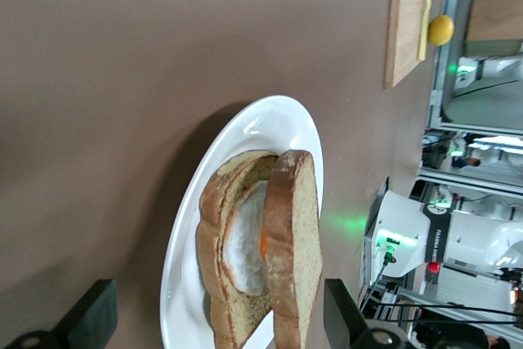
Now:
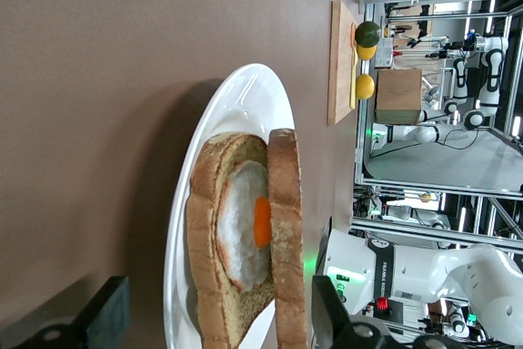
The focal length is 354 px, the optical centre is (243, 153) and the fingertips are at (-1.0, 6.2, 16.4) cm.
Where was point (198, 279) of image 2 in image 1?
[210, 289]
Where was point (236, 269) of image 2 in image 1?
[241, 284]
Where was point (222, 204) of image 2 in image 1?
[227, 232]
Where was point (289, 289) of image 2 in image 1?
[284, 309]
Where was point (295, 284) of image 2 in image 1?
[288, 306]
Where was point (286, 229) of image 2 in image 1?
[279, 263]
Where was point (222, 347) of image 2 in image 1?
[228, 345]
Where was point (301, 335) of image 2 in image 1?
[294, 345]
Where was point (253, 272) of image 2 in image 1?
[261, 281]
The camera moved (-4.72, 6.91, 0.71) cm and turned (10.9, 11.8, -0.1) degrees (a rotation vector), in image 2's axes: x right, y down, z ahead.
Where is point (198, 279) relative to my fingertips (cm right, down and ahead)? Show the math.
Match in image 1: (210, 289)
Lens distortion: small
With the camera's turn undone = (210, 289) rotated by (-10.9, -11.8, 0.1) degrees = (126, 382)
Parallax in y = 382 - 279 = 103 px
Pixels from centre = 382 - 153 = 229 px
Depth = (focal length × move down - pixels from centre × move ahead) / parallax = (354 × 6.91 - 229 × 0.71) / 103 = (2446.14 - 162.59) / 103 = 2283.55 / 103 = 22.2 cm
Right of the camera = (x - centre x) × depth / focal length = (198 - 243) × 22.2 / 354 = -2.8 cm
Down from the camera = (y - centre y) × depth / focal length = (279 - 153) × 22.2 / 354 = 7.9 cm
Offset = (right, down, depth) - fingertips = (-2.8, 7.9, 22.2) - (-1.0, 6.2, 16.4) = (-1.8, 1.7, 5.8) cm
Between the fingers? no
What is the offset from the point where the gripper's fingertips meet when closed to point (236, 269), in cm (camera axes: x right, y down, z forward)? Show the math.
Match in image 1: (241, 284)
Lens distortion: small
With the camera's turn undone = (241, 284) rotated by (-10.9, -11.8, 0.1) degrees = (163, 372)
Parallax in y = 372 - 269 = 103 px
Pixels from centre = 372 - 153 = 219 px
Depth = (focal length × move down - pixels from centre × move ahead) / parallax = (354 × 6.91 - 219 × 0.71) / 103 = (2446.14 - 155.49) / 103 = 2290.65 / 103 = 22.2 cm
Right of the camera = (x - centre x) × depth / focal length = (236 - 243) × 22.2 / 354 = -0.4 cm
Down from the camera = (y - centre y) × depth / focal length = (269 - 153) × 22.2 / 354 = 7.3 cm
Offset = (right, down, depth) - fingertips = (-0.4, 7.3, 22.2) - (-1.0, 6.2, 16.4) = (0.6, 1.1, 5.8) cm
Between the fingers? no
